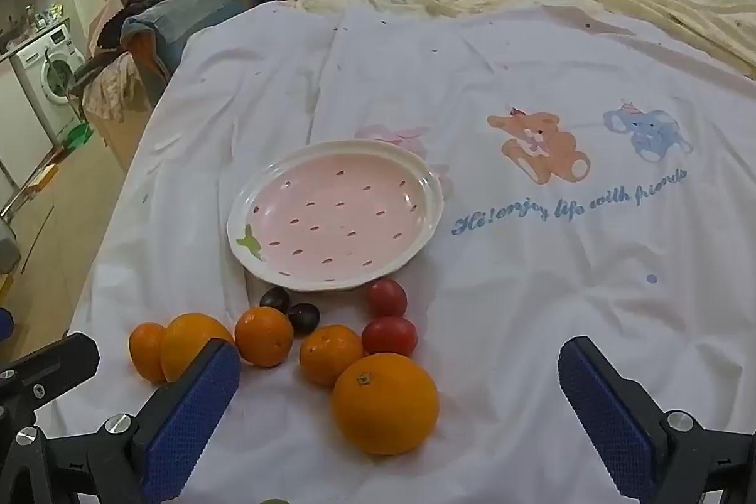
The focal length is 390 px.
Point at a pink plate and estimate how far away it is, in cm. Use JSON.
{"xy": [333, 217], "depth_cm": 37.1}
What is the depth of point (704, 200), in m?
0.308
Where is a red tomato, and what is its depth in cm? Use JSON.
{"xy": [392, 333], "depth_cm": 25.5}
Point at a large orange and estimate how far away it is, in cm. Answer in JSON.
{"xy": [385, 404], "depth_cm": 19.4}
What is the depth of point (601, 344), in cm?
24.1
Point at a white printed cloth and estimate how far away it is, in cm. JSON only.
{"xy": [637, 197], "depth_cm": 33.3}
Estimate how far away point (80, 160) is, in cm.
166.1
